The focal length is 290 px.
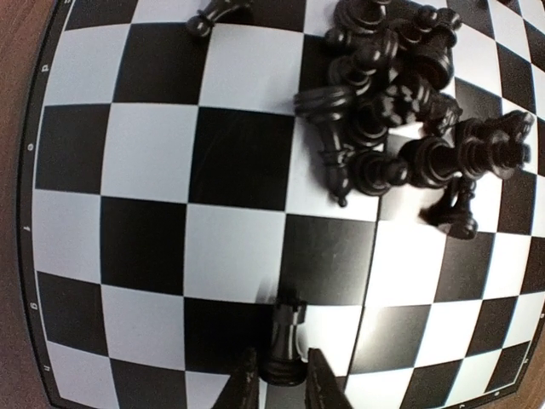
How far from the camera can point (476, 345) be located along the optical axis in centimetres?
11.0

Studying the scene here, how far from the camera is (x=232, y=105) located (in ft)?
0.285

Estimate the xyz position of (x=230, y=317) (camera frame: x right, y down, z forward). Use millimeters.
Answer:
(-17, 36, 93)

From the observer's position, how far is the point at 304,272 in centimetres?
9.5

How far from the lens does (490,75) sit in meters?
0.098

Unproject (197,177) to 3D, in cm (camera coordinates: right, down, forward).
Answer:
(-2.6, -1.1, 8.8)

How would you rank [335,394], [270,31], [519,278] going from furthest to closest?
1. [519,278]
2. [270,31]
3. [335,394]

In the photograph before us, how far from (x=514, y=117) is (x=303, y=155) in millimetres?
77

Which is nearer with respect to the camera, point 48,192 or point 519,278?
point 48,192

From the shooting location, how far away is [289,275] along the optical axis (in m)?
0.094

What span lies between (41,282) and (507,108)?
0.706 feet

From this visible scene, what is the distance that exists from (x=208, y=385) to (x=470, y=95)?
0.524 ft

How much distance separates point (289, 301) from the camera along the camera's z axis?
9.1cm

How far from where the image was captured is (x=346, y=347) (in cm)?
10.0

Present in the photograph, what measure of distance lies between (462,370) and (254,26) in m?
0.178

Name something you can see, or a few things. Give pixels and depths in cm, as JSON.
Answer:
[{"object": "black-and-white checkered board", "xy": [153, 153], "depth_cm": 8.5}]

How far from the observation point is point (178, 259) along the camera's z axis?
0.089m

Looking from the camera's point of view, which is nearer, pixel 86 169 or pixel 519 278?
pixel 86 169
